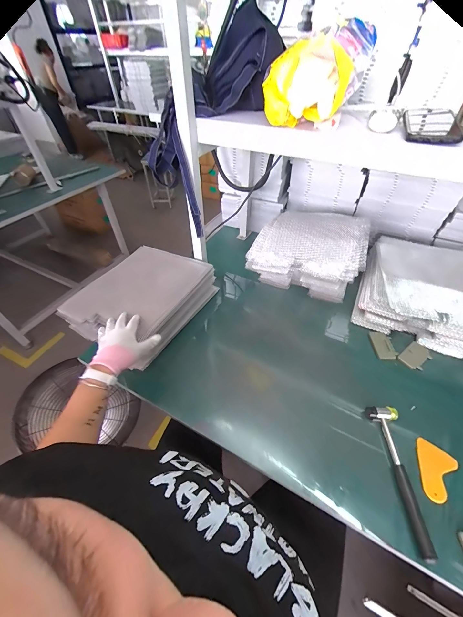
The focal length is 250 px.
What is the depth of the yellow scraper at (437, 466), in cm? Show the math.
Opposite edges: (427, 440), (437, 504)
True size ≈ 12.8 cm
Apparent size = √((437 − 427)² + (504 − 440)²) = 65 px
Depth = focal length × true size ÷ apparent size = 250 × 12.8 ÷ 65 = 49.2 cm
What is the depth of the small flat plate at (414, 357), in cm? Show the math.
Opposite edges: (400, 352), (421, 369)
True size ≈ 7.1 cm
Apparent size = √((421 − 400)² + (369 − 352)²) = 27 px
Depth = focal length × true size ÷ apparent size = 250 × 7.1 ÷ 27 = 65.7 cm
